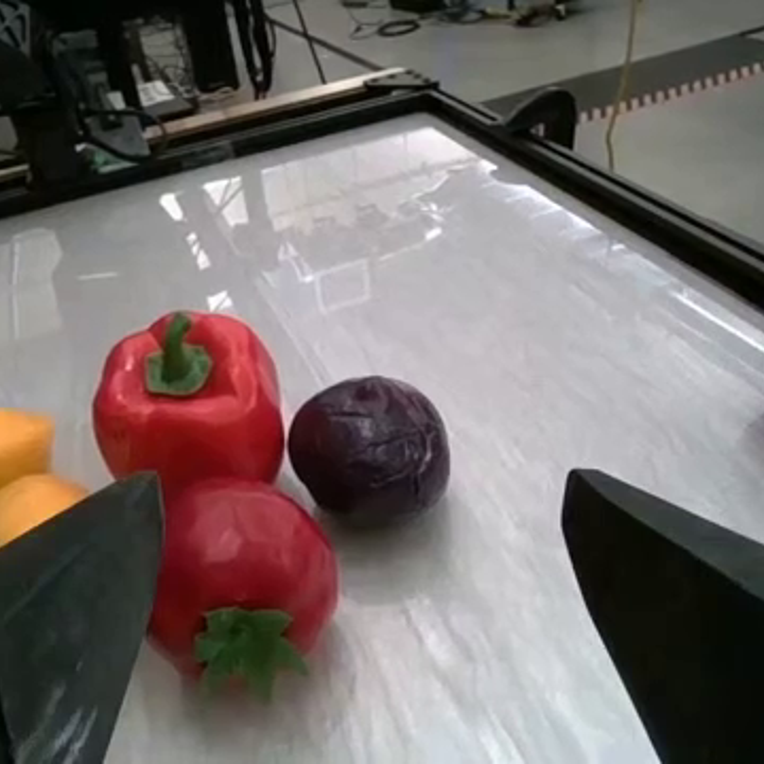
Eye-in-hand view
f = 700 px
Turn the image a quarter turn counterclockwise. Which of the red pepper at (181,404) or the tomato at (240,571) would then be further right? the tomato
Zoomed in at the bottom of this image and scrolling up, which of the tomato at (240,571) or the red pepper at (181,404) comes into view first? the tomato
